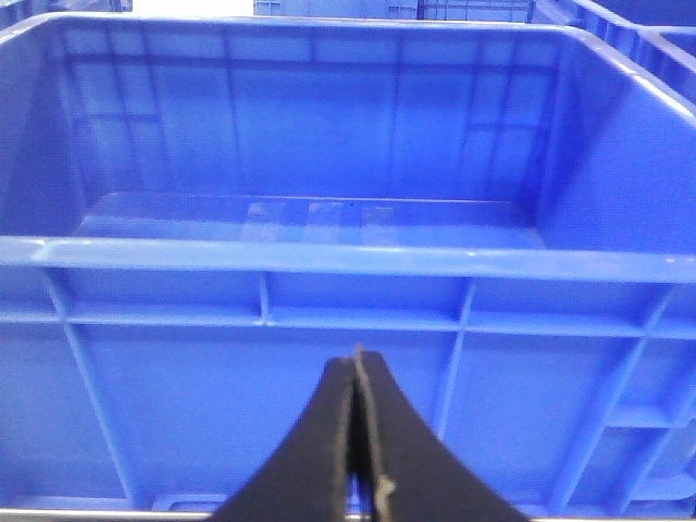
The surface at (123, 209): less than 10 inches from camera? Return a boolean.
False
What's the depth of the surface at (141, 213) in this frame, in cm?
Around 44.6 centimeters.
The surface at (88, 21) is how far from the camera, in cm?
Estimated at 39.2 centimeters.
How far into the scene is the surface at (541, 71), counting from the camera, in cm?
Somewhere near 40.5 centimeters.
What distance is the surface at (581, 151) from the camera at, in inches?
The depth is 14.4 inches.
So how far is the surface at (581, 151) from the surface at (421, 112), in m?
That's roughly 0.124 meters.
